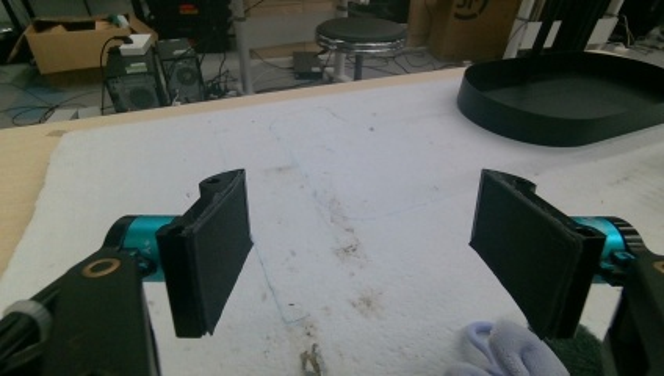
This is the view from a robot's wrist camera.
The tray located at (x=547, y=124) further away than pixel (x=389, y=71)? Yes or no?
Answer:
no
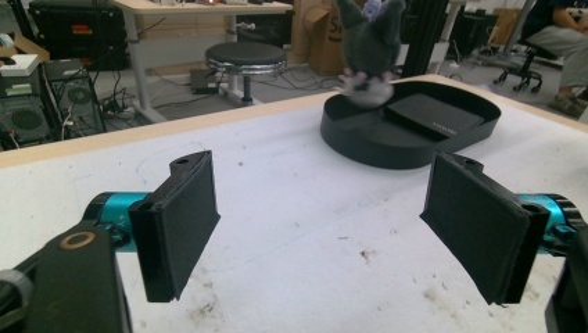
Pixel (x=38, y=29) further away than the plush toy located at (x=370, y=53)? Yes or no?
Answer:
yes
